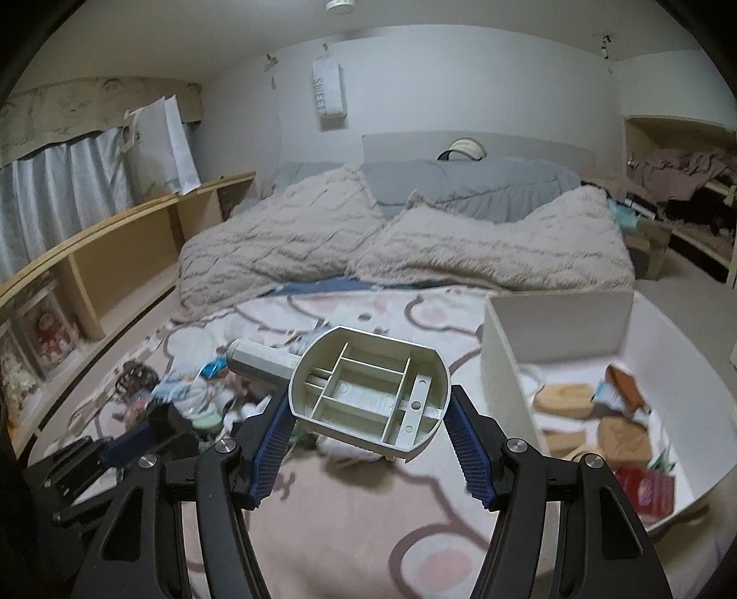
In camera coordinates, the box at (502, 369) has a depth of 25.4 centimetres.
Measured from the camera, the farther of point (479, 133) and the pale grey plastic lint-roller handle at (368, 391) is point (479, 133).
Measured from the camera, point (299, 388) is 11.2 centimetres away.
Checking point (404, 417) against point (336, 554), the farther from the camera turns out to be point (336, 554).
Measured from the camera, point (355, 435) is 9.3 centimetres away.
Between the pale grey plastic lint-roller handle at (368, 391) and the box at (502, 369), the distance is 19.2 centimetres.
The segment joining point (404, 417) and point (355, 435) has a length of 2.0 centimetres.
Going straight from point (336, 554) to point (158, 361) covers 48.5 centimetres.
